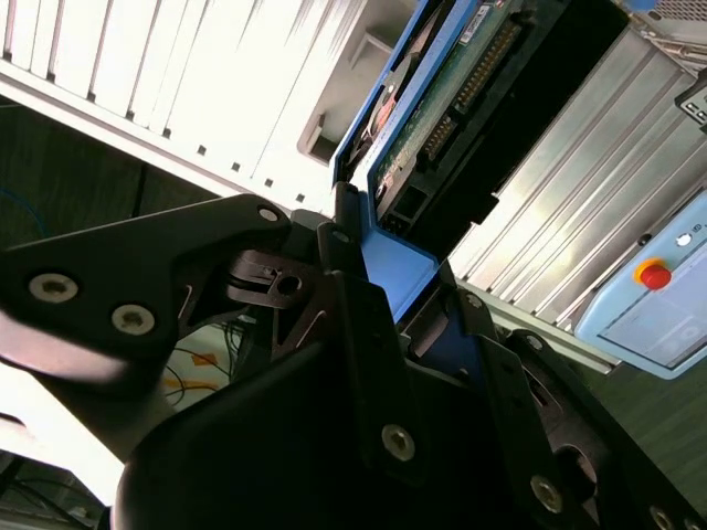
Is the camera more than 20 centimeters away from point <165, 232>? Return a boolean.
false
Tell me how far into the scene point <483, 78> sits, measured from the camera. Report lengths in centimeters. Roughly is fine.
roughly 11 centimeters
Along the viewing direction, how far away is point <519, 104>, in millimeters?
roughly 114 millimeters
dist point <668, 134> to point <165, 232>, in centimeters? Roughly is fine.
roughly 56 centimeters
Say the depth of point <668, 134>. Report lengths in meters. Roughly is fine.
roughly 0.47 meters
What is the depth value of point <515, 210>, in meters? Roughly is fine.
roughly 0.52 meters
